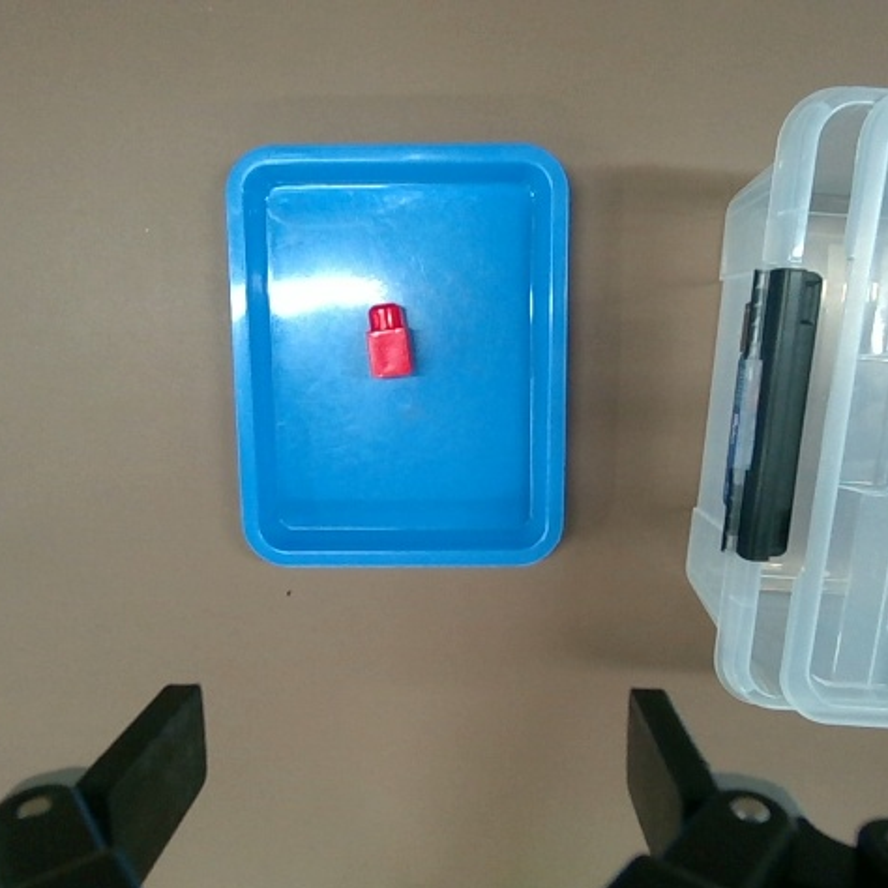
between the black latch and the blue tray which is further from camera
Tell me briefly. the blue tray
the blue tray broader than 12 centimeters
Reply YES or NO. YES.
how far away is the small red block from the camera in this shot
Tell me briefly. 56.9 centimeters.
